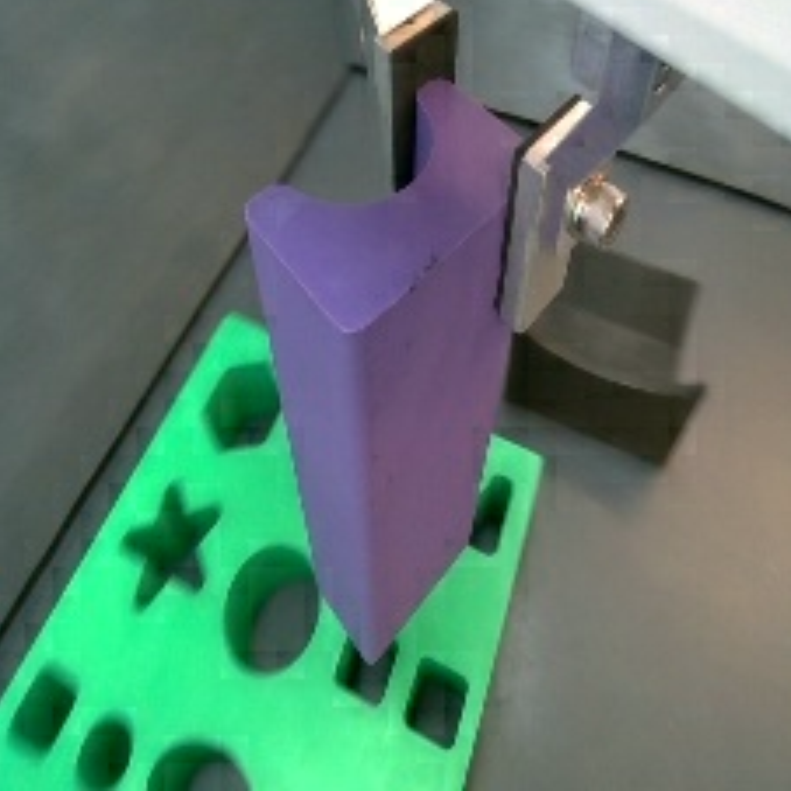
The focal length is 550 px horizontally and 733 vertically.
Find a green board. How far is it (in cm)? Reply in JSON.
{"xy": [152, 666], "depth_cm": 28.5}
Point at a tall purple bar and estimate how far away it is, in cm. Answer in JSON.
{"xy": [390, 337], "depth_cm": 12.5}
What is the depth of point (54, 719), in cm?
30.0
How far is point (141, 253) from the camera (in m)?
0.395
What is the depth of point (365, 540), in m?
0.171
